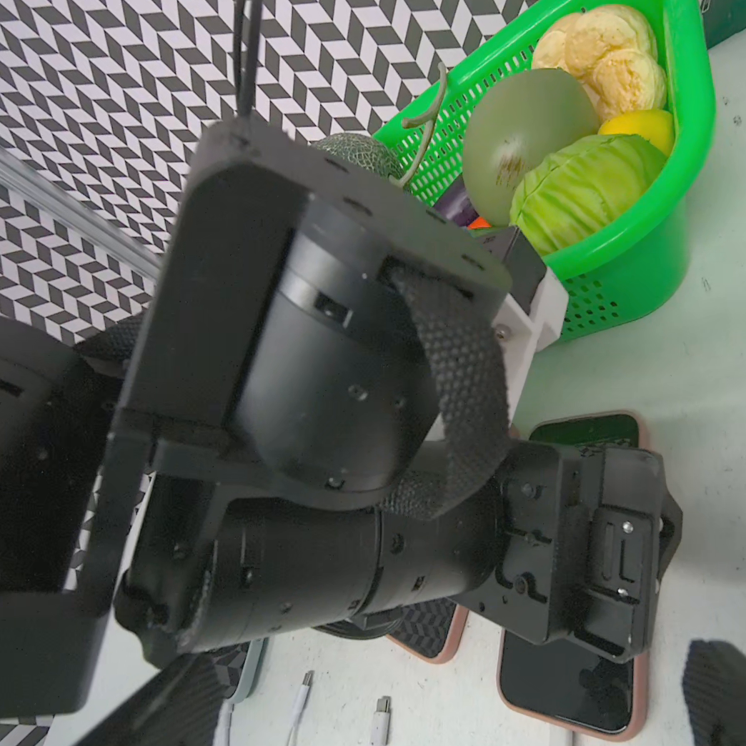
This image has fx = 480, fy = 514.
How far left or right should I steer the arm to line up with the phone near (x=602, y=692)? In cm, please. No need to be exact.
Right by 3 cm

